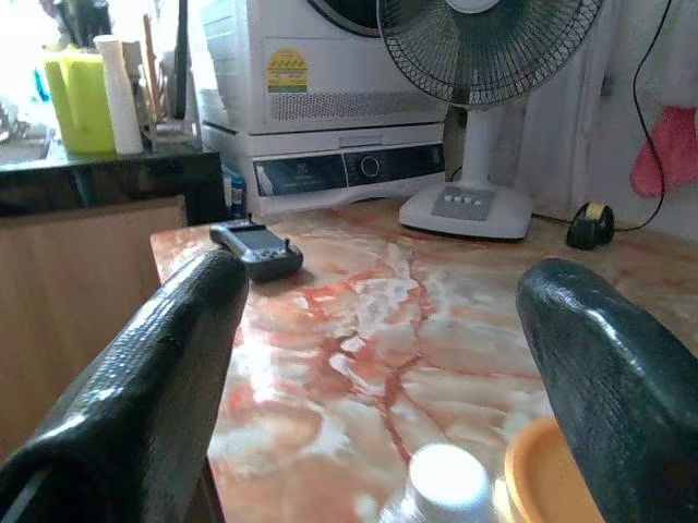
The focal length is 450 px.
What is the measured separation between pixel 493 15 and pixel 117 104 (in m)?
0.75

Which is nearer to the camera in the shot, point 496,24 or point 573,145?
point 496,24

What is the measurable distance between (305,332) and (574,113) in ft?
2.50

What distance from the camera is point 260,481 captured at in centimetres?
31.6

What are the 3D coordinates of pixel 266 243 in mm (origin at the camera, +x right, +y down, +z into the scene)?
(-126, -25, 652)

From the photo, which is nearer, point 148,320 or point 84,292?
point 148,320

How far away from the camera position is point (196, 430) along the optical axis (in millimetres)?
71

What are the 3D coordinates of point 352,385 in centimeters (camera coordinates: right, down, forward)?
(0.0, 11.6, 41.4)

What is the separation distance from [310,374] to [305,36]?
74.1 centimetres

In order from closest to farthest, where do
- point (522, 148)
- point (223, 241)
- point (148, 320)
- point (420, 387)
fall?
point (148, 320) → point (420, 387) → point (223, 241) → point (522, 148)

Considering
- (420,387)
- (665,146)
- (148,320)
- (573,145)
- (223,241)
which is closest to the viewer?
(148,320)

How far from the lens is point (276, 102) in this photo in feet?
3.05

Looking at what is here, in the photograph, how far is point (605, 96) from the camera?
0.90 meters

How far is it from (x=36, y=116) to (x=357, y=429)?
1.33m

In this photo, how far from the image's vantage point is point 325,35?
920 millimetres

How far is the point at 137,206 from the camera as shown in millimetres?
957

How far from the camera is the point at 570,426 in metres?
0.08

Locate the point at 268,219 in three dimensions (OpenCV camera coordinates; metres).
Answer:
(-0.162, -0.079, 0.860)

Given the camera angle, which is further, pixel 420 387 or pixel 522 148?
pixel 522 148

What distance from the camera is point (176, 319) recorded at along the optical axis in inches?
2.82

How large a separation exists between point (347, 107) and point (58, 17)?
2.506 feet

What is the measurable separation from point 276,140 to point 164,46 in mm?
365

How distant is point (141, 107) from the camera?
3.250 ft
